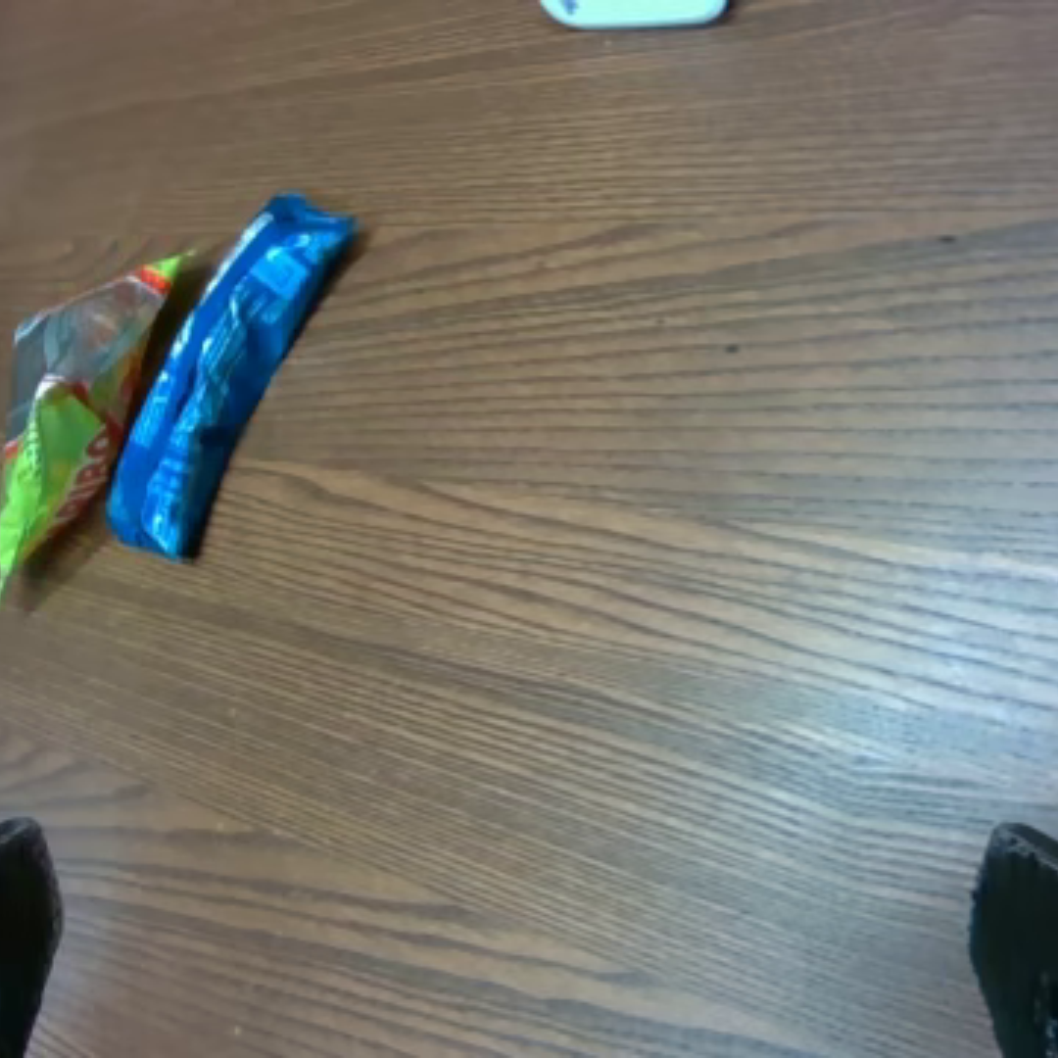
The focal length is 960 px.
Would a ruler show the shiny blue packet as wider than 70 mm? no
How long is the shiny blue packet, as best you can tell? around 187 mm
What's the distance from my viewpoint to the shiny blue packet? around 454 mm
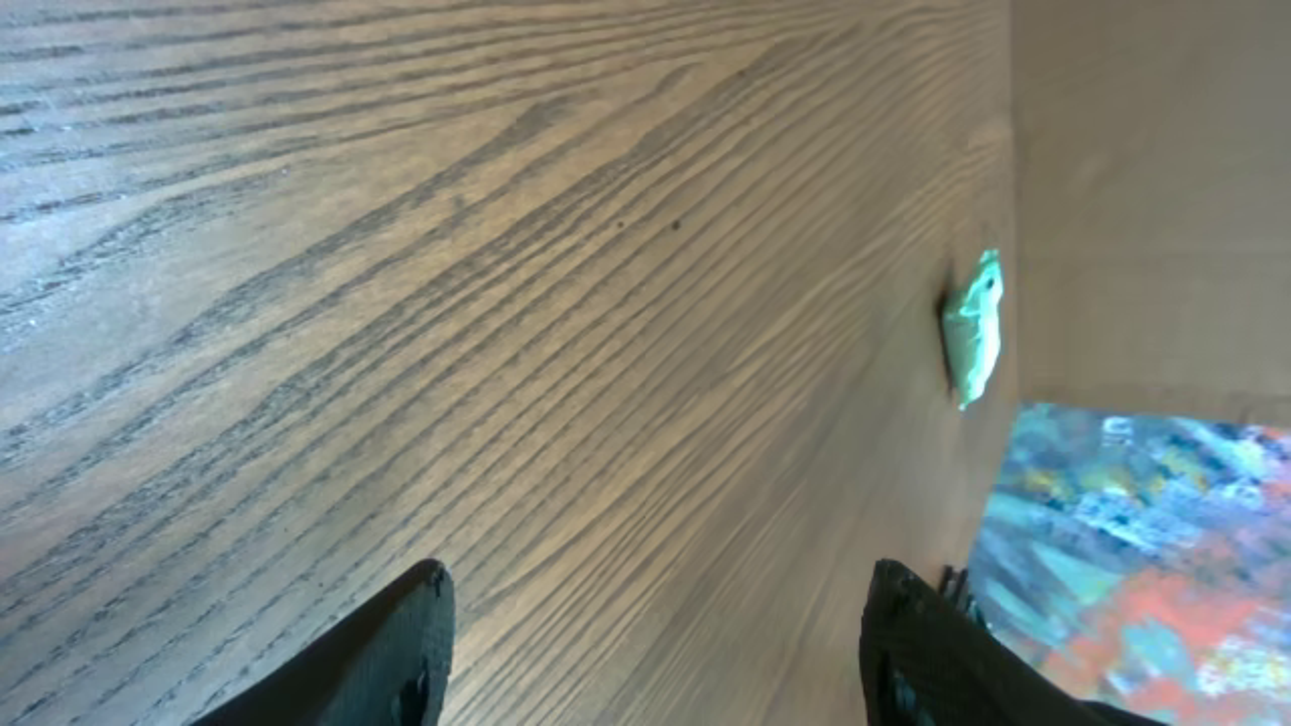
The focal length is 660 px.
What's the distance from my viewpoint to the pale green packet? around 527 mm
